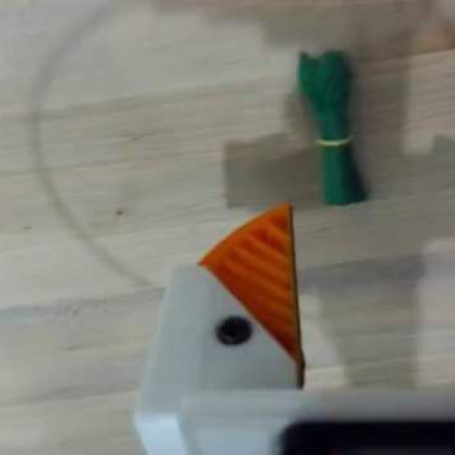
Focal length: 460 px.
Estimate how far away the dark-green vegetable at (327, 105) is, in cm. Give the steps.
True size ≈ 9.6 cm
Opposite edges: (322, 53), (339, 204)
Size in the image = √((339 - 322)² + (204 - 53)²) = 152 px
Distance from the camera = focal length × true size / size in the image = 460 × 9.6 / 152 = 29.1 cm
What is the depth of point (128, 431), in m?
0.355
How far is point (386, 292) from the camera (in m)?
0.333
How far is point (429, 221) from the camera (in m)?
0.323
